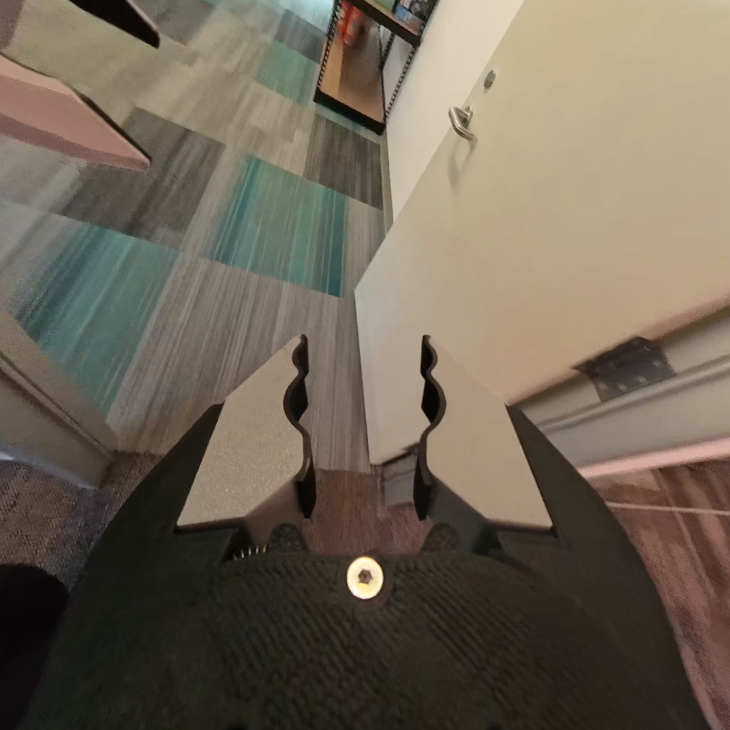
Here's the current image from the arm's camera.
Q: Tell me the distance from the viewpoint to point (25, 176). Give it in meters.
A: Its depth is about 1.223 m.
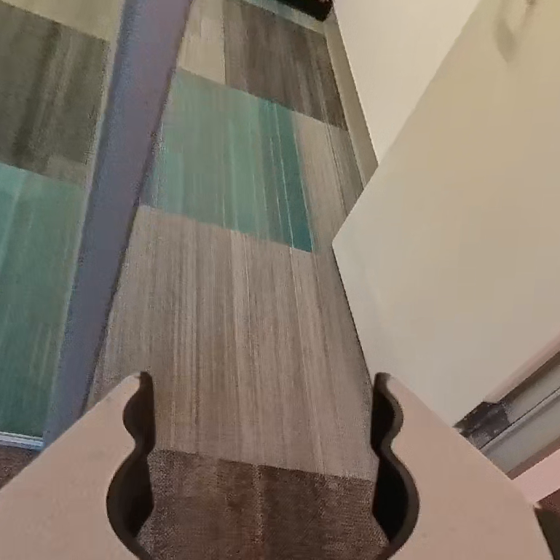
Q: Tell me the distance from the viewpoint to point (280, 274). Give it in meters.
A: Its depth is about 1.953 m.
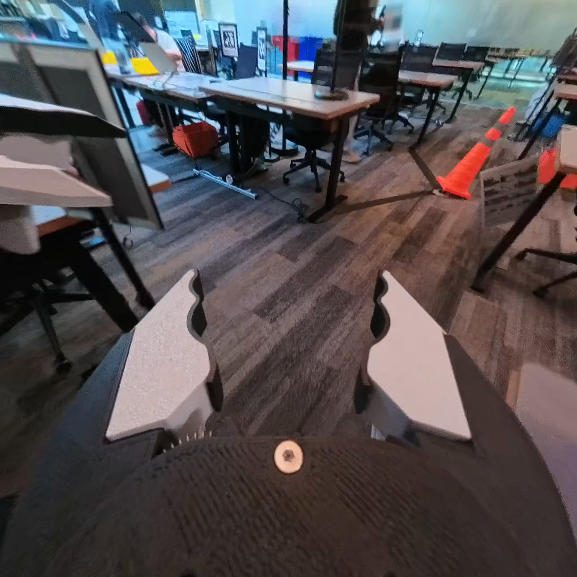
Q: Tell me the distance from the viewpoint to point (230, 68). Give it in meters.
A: Its depth is about 3.130 m.
